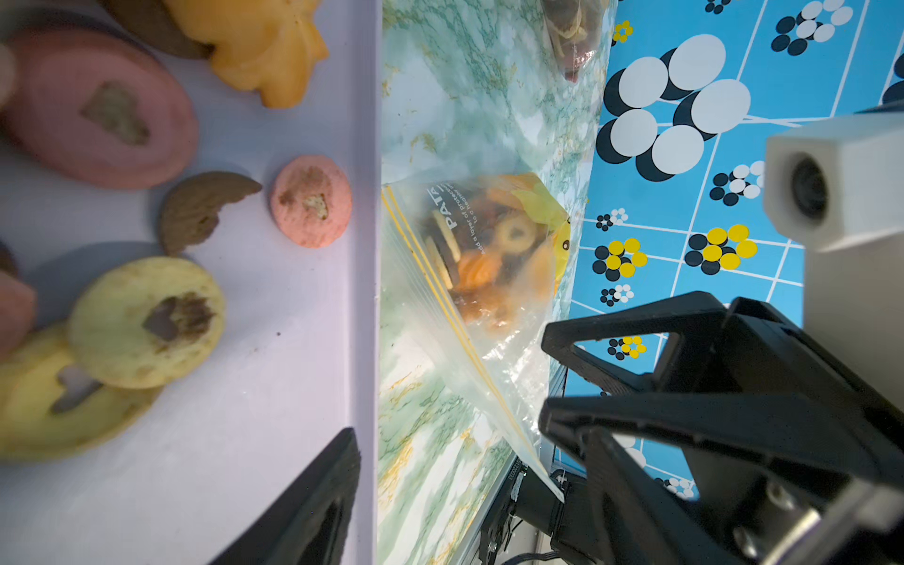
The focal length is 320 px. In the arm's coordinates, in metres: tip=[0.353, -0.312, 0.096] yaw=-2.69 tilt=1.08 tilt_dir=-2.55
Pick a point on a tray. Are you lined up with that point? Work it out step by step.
Tray: at (161, 495)
Spot straight below the gripper: (299, 365)
Gap right in the image: about -0.047 m
Gap up in the image: about -0.015 m
Image right, in the arm's axes = (cos(yaw), sin(yaw)) = (cos(-2.69), sin(-2.69)) = (-0.900, -0.436)
Image up, in the arm's axes = (-sin(yaw), cos(yaw)) = (0.436, -0.900)
Move = gap right * image right + gap up * image up = -0.047 * (-0.900, -0.436) + (-0.015) * (0.436, -0.900) = (0.036, 0.034) m
New position = tip + move = (0.353, -0.312) + (0.036, 0.034) = (0.389, -0.278) m
Length of the move = sqrt(0.036^2 + 0.034^2) = 0.050 m
Lined up (within 0.02 m)? 0.050 >= 0.02, so no
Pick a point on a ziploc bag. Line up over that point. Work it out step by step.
Ziploc bag: at (475, 236)
Spot straight below the gripper: (299, 365)
Gap right in the image: about 0.111 m
Gap up in the image: about 0.028 m
Image right, in the arm's axes = (cos(yaw), sin(yaw)) = (cos(-2.69), sin(-2.69)) = (-0.900, -0.436)
Image up, in the arm's axes = (-sin(yaw), cos(yaw)) = (0.436, -0.900)
Move = gap right * image right + gap up * image up = 0.111 * (-0.900, -0.436) + 0.028 * (0.436, -0.900) = (-0.088, -0.074) m
New position = tip + move = (0.353, -0.312) + (-0.088, -0.074) = (0.265, -0.386) m
Length of the move = sqrt((-0.088)^2 + (-0.074)^2) = 0.115 m
Already lined up (within 0.02 m)? 0.115 >= 0.02, so no
